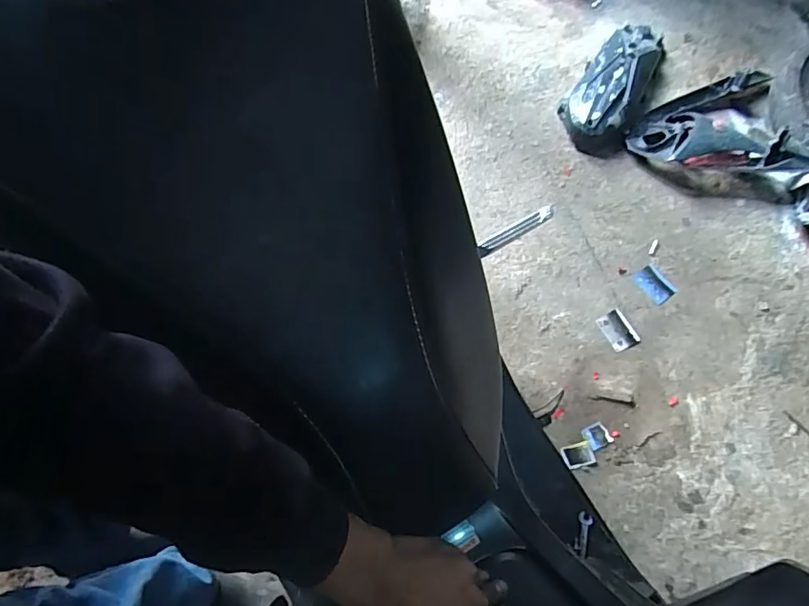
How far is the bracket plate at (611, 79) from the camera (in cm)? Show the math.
Edges: (654, 31), (575, 144)
Real span ≈ 34.9 cm
Span in the image = √((654 - 575)² + (144 - 31)²) = 138 px
Focal length ≈ 520 px
Distance = focal length · real span / span in the image = 520 · 34.9 / 138 = 131.5 cm
